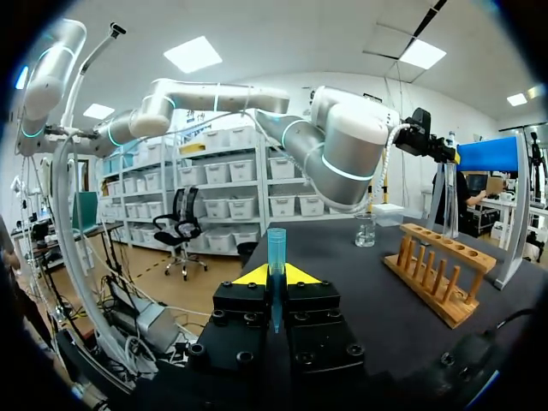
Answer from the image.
Prompt: closer one? pixel (302, 201) / pixel (187, 242)
A: pixel (187, 242)
B: pixel (302, 201)
Response: B

Prompt: Is pixel (324, 262) more distant from the camera than 0.19 m?
A: No
B: Yes
Response: B

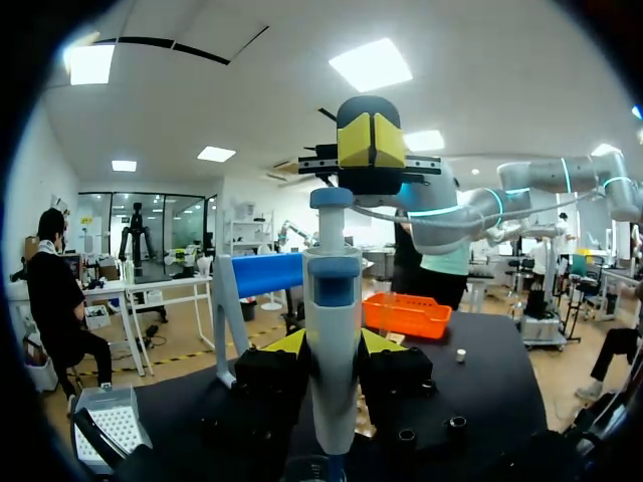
Prompt: closer one? pixel (240, 145) / pixel (288, 325)
A: pixel (288, 325)
B: pixel (240, 145)
Response: A

Prompt: Is pixel (462, 181) more distant from the camera than 3 m?
A: Yes
B: No
Response: A

